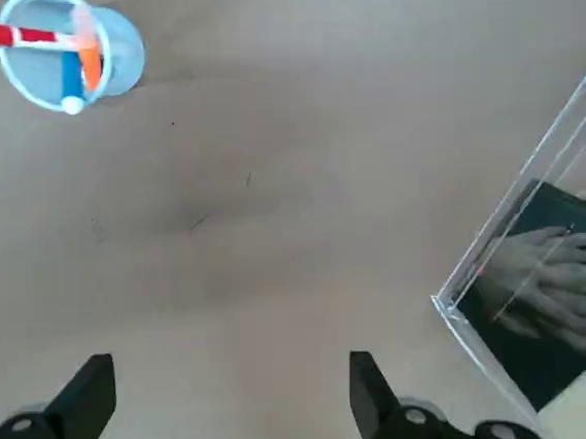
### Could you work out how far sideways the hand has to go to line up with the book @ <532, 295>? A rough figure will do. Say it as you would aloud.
right: ten inches

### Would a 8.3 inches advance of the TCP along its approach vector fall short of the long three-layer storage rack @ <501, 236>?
yes

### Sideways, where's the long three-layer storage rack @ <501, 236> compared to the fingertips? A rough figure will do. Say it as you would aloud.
right: eleven inches

